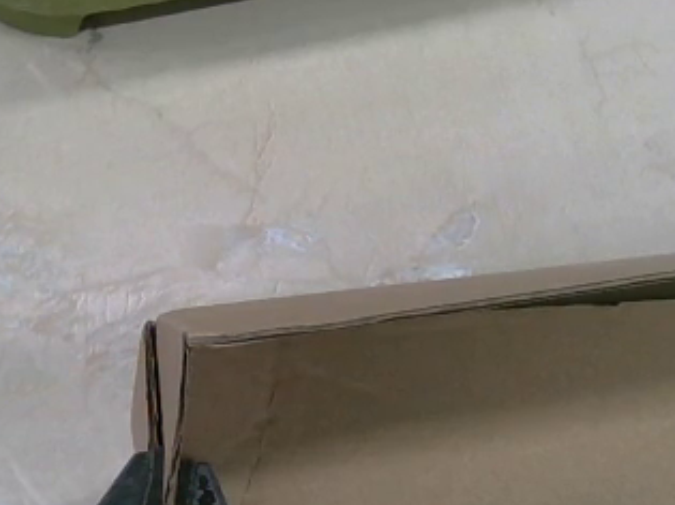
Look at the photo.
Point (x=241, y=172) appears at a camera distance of 37.5 cm.
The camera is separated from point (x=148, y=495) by 11.5 cm.
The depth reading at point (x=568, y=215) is 40.2 cm.
